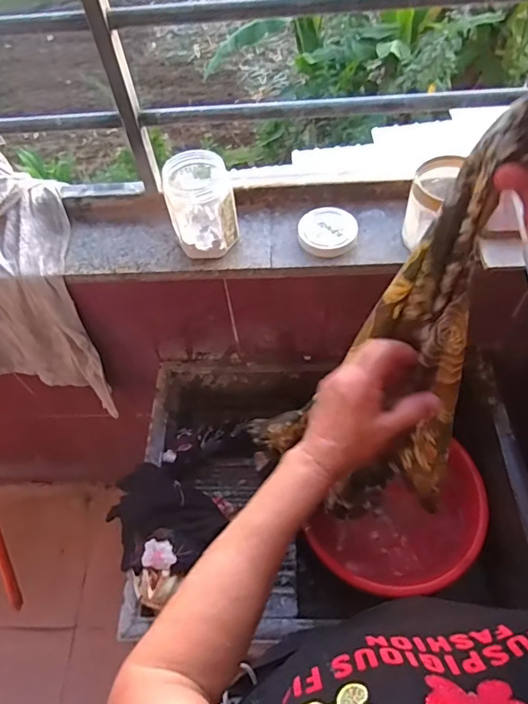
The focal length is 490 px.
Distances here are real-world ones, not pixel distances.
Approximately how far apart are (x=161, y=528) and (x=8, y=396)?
0.650 m

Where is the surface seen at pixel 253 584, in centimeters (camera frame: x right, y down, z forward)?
(-0.8, 17.6, 37.3)

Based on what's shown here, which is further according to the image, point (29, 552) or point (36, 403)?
point (29, 552)

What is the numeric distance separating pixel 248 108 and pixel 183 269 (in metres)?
0.235

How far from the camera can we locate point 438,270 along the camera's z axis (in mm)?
334

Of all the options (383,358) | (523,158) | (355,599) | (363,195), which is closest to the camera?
(523,158)

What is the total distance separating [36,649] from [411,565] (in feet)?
3.427

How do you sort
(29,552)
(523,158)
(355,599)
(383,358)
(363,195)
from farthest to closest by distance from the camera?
(29,552), (355,599), (363,195), (383,358), (523,158)

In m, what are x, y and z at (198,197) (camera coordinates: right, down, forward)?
(-0.084, -0.199, 0.636)

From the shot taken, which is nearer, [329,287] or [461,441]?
[329,287]

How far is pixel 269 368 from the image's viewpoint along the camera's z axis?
89.0cm

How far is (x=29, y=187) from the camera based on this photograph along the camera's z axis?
778 millimetres

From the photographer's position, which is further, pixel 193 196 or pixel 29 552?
pixel 29 552

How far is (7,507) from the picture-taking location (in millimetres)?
1398

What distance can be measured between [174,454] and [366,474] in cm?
32.8

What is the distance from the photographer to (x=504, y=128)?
10.20 inches

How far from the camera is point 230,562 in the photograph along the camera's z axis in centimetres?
37.7

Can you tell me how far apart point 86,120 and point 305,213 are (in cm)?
33.7

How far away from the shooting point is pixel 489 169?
0.869 feet

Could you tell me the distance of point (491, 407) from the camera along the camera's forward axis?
0.807 metres

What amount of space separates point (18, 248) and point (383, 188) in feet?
1.849

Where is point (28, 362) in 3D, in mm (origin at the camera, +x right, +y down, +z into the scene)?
(-438, 20, 914)

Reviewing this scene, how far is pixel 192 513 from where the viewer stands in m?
0.689
